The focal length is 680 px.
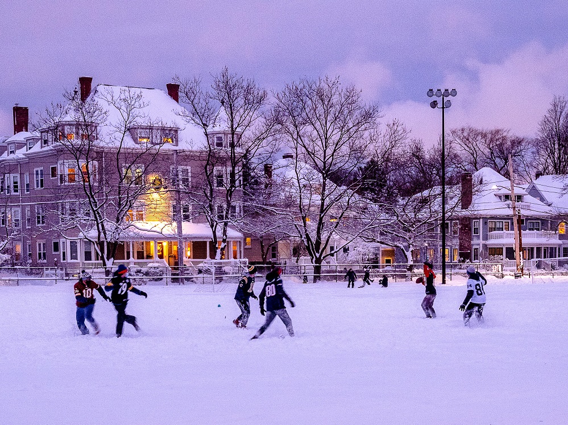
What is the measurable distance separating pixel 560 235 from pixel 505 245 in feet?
25.9

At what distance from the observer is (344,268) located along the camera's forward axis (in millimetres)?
42467

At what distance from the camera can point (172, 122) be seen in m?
46.5

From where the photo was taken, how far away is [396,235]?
46.2m

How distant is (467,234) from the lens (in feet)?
203

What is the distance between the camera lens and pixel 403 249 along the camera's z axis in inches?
1804

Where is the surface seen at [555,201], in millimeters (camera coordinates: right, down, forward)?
(26946, -1130, 67364)

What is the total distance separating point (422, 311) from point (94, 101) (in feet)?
100

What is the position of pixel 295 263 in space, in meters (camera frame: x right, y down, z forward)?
(0.90, 3.81, 51.00)

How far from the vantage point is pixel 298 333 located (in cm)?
1544

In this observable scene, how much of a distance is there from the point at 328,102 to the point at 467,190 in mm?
17416

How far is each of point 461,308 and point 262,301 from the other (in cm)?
466

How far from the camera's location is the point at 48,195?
4782cm

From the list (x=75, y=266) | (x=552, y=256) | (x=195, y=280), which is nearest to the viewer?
(x=195, y=280)

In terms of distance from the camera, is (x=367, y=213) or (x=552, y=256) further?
(x=552, y=256)

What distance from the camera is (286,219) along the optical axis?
42000mm

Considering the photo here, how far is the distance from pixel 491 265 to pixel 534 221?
23432mm

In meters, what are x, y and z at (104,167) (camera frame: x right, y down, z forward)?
(-11.28, -2.83, 42.72)

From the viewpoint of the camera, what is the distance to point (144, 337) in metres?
15.1

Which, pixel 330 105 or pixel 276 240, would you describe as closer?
pixel 330 105

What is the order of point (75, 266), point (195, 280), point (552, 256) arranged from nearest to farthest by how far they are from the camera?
point (195, 280), point (75, 266), point (552, 256)

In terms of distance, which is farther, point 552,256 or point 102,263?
point 552,256

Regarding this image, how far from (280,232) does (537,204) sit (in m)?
31.0
